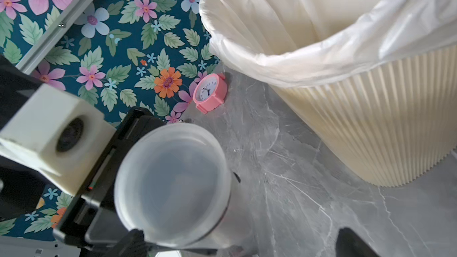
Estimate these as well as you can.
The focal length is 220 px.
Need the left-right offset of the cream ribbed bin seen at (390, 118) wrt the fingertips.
Estimate: 12 cm right.

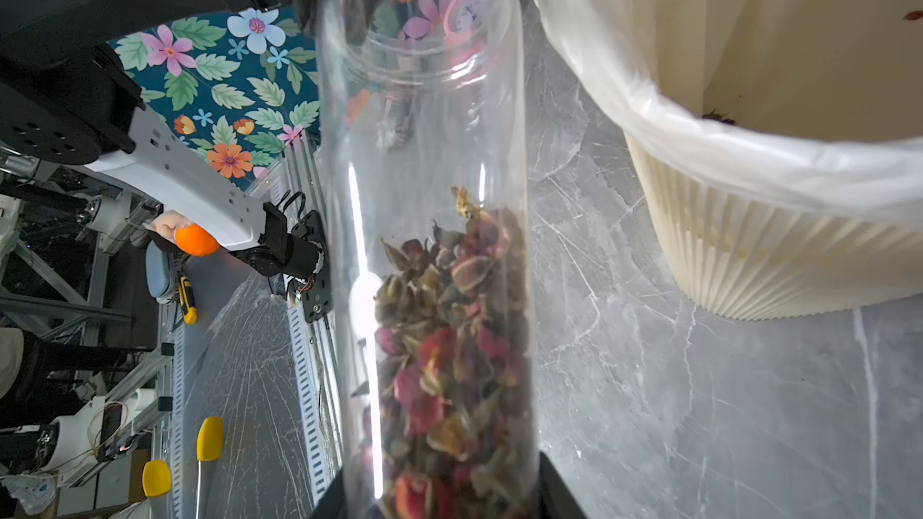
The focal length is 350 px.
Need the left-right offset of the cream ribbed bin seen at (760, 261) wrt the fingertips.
Estimate: 14 cm right.

